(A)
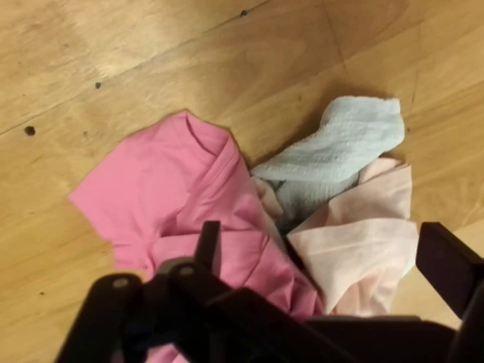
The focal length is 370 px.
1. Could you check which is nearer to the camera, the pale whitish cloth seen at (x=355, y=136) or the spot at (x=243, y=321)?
the spot at (x=243, y=321)
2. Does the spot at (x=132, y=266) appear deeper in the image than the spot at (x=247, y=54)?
yep
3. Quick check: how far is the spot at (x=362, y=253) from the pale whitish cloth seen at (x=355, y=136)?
~4.0 in
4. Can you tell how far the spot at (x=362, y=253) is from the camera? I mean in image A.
~12.3 in
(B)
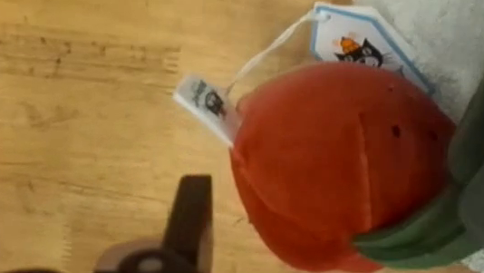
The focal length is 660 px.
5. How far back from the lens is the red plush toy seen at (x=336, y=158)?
~7.6 in
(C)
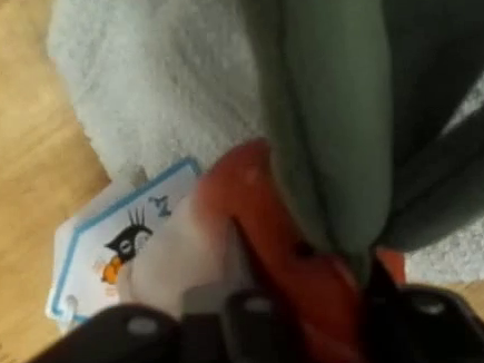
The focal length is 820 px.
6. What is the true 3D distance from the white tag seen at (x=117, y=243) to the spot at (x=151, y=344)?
~4.0 in
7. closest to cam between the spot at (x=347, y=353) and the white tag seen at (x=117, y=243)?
the spot at (x=347, y=353)
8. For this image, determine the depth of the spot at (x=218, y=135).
~8.2 in
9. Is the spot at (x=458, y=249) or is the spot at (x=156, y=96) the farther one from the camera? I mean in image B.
the spot at (x=156, y=96)
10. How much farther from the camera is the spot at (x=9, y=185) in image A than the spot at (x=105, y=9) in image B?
2.7 in
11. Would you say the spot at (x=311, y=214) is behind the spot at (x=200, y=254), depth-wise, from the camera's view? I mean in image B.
yep
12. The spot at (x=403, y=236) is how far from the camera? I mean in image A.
~12.9 in
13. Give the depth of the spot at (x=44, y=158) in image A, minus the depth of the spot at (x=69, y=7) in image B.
2.3 in
